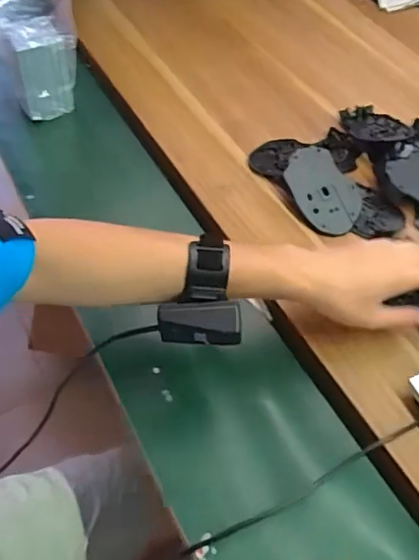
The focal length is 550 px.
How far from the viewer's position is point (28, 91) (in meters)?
0.69

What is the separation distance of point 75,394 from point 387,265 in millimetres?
828

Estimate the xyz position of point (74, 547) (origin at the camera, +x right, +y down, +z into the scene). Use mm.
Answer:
(-144, 284, 614)

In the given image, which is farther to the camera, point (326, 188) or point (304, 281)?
point (326, 188)

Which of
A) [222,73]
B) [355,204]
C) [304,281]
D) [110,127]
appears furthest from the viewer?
[222,73]

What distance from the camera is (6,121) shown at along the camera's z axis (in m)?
0.73

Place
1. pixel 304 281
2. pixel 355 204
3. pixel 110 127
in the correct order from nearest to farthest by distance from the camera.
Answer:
pixel 304 281 → pixel 355 204 → pixel 110 127

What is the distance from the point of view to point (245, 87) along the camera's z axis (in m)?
0.84

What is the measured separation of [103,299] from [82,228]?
0.211 feet

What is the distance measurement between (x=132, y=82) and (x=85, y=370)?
0.63 metres

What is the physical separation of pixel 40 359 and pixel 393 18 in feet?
3.43

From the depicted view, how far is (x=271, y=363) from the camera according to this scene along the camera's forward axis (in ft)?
1.92

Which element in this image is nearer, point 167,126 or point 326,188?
point 326,188

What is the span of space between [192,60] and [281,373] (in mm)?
518

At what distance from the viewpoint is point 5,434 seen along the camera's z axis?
1264 mm

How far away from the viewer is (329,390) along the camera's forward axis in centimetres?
52.9

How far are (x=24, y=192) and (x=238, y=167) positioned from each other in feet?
0.87

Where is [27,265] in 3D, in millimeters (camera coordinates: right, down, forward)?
(-140, -12, 425)

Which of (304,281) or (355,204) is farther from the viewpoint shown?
(355,204)

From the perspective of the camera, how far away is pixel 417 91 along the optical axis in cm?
80.7

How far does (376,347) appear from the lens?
1.765 feet

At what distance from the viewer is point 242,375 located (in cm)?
58.6

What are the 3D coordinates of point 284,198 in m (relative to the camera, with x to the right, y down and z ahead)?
(0.091, -0.100, 0.658)
